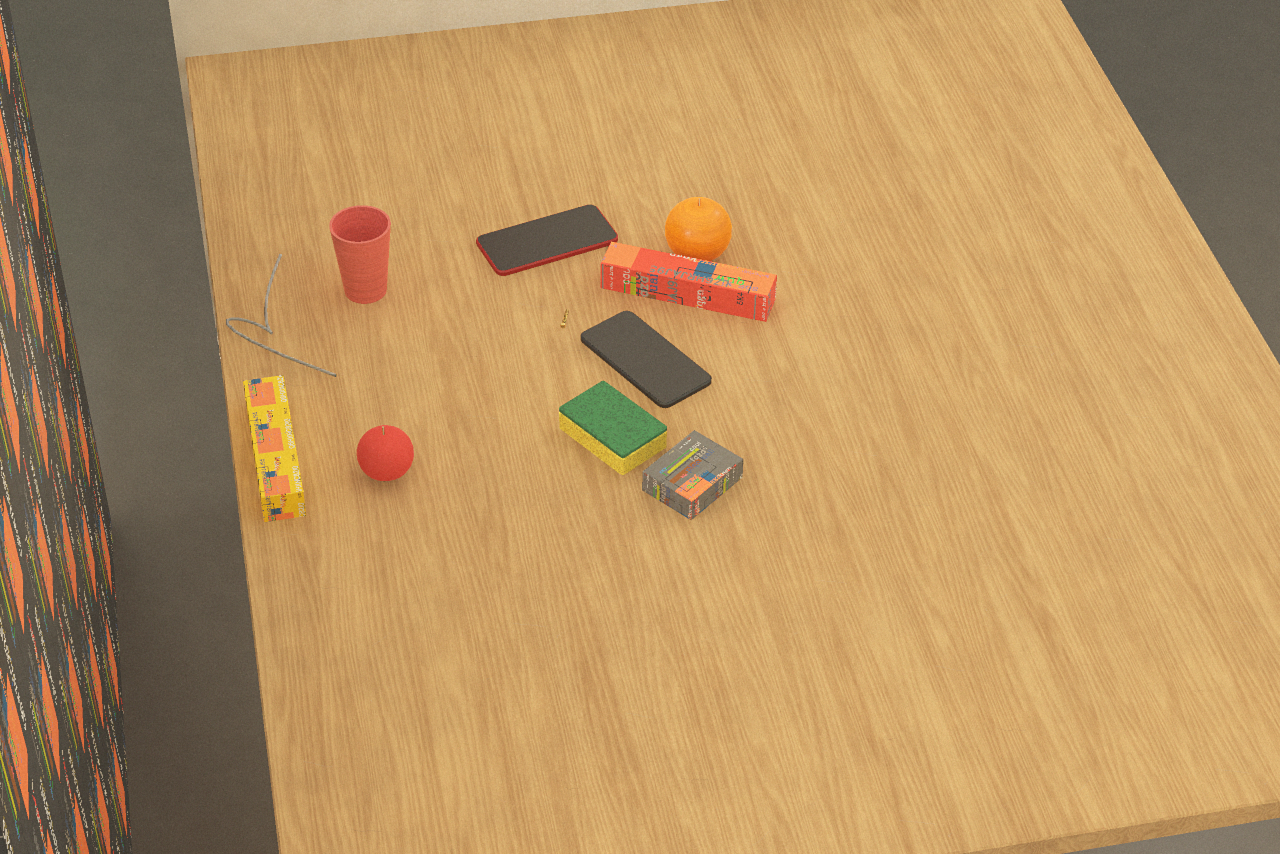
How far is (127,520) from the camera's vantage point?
143.99 inches

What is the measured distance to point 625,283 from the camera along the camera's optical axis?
2764mm

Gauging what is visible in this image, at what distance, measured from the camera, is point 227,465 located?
3747 millimetres

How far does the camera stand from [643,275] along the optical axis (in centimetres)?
274.8

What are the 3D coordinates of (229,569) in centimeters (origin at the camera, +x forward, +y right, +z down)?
(358.5, -61.3, 21.3)

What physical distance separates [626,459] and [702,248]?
1.134 feet

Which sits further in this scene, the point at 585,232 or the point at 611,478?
the point at 585,232

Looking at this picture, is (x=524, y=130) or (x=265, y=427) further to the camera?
(x=524, y=130)

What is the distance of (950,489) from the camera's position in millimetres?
2545

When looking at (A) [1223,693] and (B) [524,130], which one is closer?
(A) [1223,693]

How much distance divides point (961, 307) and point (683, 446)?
421mm

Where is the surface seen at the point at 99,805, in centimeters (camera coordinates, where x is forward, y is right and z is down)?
(280.1, -63.0, 44.1)

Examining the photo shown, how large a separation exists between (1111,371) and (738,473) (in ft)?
1.51

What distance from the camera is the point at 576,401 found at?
2592 mm

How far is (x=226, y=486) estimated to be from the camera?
3.71m

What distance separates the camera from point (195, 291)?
4054 mm

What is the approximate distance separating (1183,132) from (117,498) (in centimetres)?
204.9
